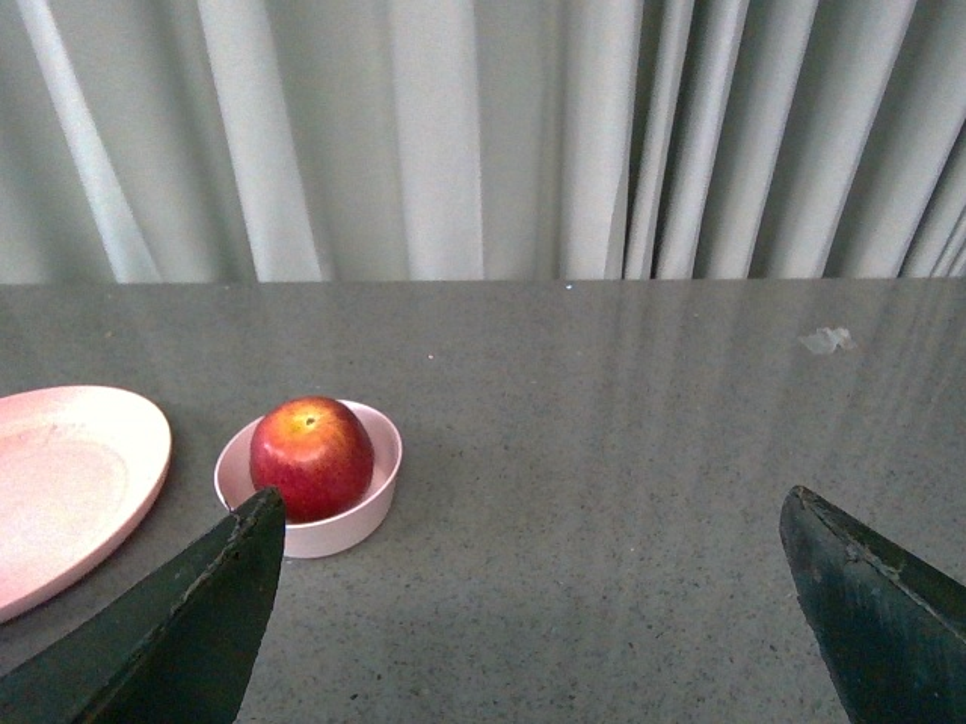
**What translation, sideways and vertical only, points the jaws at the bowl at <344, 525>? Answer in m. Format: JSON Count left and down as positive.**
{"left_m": 0.091, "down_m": 0.190}

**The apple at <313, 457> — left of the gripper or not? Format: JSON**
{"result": true}

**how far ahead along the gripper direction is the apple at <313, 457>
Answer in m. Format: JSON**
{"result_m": 0.206}

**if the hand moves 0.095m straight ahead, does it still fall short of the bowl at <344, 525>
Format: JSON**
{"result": true}

